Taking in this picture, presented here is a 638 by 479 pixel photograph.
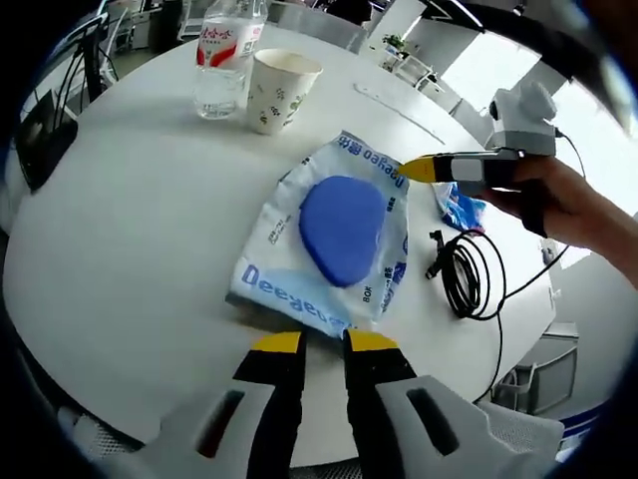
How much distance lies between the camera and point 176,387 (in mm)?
78

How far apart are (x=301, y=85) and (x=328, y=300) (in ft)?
0.582

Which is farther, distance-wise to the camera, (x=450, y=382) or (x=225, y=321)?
(x=450, y=382)

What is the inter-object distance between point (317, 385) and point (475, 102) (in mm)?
3925

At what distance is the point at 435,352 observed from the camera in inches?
6.46

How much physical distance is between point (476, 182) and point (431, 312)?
0.450 feet

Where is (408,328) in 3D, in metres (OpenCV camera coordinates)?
(0.073, 0.080, 0.164)

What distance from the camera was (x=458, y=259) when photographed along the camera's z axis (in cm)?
24.1

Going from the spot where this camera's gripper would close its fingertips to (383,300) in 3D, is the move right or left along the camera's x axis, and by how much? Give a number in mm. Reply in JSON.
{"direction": "right", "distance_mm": 49}

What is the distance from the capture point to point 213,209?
14.0cm

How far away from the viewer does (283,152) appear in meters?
0.194

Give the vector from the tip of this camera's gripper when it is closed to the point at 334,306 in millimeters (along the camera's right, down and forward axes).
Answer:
(9, -3, 15)

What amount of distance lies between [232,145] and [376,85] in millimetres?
513

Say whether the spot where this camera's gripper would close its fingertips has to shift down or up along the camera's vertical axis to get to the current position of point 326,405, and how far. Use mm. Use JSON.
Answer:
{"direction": "down", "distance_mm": 63}

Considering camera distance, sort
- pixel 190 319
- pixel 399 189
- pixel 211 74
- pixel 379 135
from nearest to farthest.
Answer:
pixel 190 319
pixel 211 74
pixel 399 189
pixel 379 135

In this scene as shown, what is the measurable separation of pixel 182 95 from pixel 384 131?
1.033 feet

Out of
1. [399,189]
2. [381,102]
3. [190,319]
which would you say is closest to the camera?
[190,319]

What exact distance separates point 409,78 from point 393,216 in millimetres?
3309

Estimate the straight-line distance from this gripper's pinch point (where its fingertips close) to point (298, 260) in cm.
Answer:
4.3

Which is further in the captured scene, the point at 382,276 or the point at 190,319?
the point at 382,276

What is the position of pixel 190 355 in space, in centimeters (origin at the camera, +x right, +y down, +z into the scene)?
(-8.0, 7.0, 9.2)

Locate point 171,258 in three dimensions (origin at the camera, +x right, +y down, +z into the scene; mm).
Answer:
(-101, 14, 112)

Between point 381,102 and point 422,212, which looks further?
point 381,102

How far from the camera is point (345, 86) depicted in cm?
36.1

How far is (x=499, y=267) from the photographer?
31.4cm

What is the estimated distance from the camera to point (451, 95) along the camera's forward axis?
8.506 ft

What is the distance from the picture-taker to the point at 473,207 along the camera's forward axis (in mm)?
306
